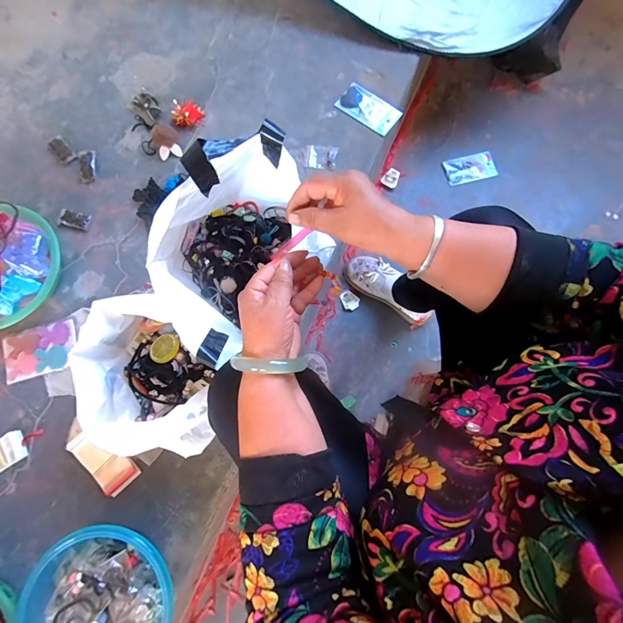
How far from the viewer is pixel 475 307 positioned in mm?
349

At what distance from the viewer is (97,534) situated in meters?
0.526

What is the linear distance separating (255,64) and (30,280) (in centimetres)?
67.3

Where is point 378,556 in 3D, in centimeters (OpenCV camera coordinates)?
(4.8, 17.7, 24.4)

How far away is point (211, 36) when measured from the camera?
82.2 centimetres

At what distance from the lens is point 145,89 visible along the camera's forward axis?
0.783m

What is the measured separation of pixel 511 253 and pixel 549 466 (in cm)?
18.7

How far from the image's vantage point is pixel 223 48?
81.5 cm

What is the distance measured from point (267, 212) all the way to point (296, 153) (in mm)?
176

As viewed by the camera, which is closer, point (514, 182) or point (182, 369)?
point (182, 369)

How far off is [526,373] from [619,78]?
4.164 ft

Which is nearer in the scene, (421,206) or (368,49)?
(368,49)

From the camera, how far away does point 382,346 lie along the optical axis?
840 millimetres

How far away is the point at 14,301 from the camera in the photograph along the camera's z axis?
60.4cm

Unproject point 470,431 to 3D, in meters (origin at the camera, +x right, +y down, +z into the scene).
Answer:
(0.125, 0.094, 0.265)

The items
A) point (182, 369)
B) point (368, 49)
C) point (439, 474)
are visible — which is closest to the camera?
point (439, 474)

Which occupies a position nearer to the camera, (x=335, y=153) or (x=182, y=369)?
(x=182, y=369)

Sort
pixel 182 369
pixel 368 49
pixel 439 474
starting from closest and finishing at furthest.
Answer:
pixel 439 474
pixel 182 369
pixel 368 49

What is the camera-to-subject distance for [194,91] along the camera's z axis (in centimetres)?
77.8

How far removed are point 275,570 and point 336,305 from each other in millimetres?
636

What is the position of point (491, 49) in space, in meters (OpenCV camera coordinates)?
(0.430, -0.626, 0.808)

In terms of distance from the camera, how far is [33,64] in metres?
0.816

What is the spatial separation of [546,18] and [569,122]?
29.9cm
